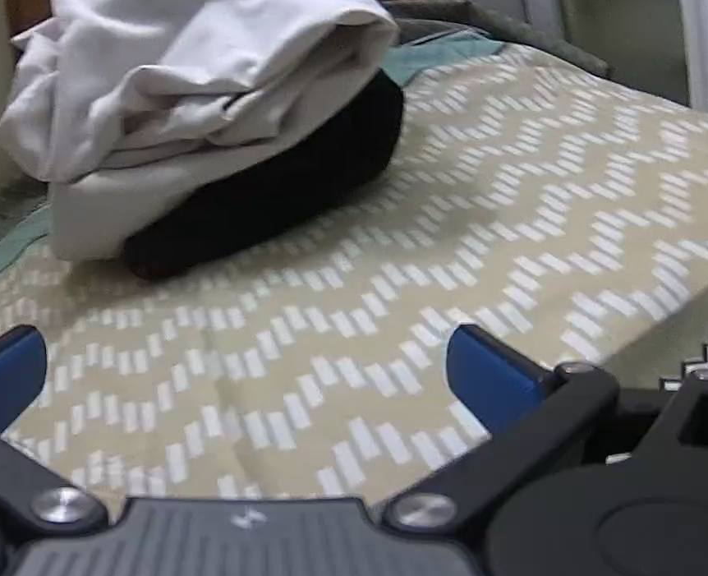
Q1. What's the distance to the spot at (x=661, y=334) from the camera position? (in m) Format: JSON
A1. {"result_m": 0.167}

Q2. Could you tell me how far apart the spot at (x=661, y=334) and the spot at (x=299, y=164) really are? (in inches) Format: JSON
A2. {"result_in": 6.4}

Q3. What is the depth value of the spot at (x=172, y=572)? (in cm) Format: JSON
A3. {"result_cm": 5.3}

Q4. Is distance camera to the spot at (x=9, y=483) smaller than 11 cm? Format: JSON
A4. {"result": true}

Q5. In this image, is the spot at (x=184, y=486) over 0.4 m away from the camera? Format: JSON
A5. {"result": false}

